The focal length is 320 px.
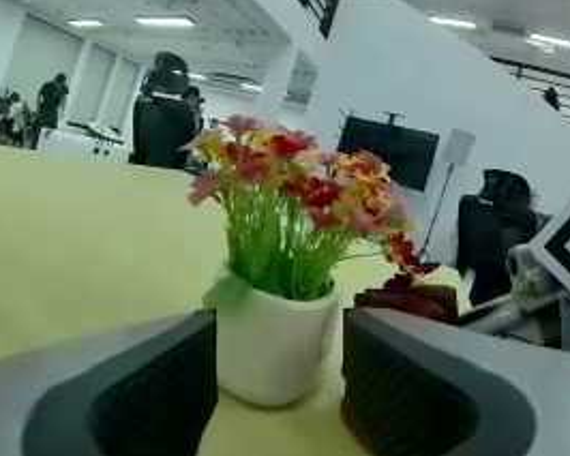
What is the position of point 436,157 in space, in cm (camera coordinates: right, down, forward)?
(189.9, -83.3, 376.6)

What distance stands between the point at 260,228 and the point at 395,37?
4.816m

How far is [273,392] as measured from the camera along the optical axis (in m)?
0.237

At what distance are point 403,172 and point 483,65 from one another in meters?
1.874

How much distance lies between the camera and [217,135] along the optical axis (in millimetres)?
200

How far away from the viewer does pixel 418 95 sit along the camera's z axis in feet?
12.595

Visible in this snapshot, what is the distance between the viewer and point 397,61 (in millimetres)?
3916

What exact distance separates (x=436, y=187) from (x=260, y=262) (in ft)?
13.372

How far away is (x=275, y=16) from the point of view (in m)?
3.105

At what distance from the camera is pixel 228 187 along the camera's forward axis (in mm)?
212

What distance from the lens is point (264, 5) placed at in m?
2.886

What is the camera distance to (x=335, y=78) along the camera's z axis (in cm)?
429.2

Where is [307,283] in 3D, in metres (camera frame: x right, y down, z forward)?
(0.016, 0.041, 0.238)

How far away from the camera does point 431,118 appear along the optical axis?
380.1 cm

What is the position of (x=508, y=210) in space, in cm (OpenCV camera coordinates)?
(108.6, -4.4, 140.5)
